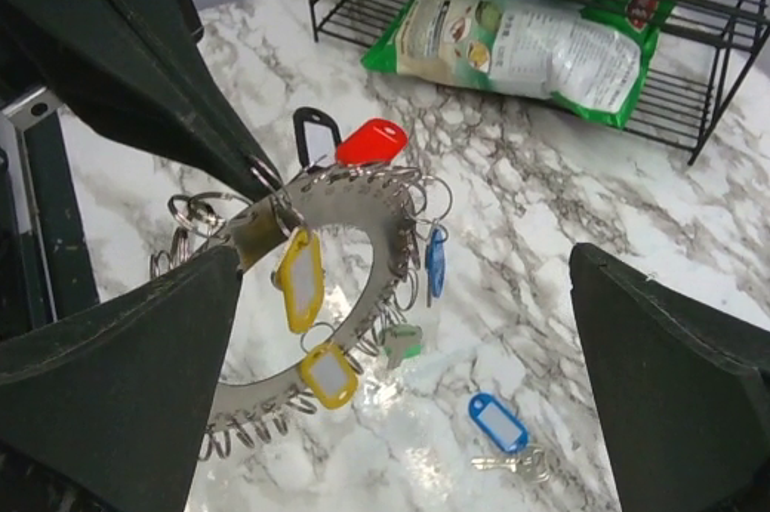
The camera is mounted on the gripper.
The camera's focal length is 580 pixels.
How far is the blue tag at (498, 422) from where the picture was taken?
Estimated at 16 inches.
Give the lateral move that would center the gripper on the blue tag at (498, 422).
Close to 2 inches right.
Approach-axis distance from fingertips to the red tag at (379, 141), please.
Still 4 inches.
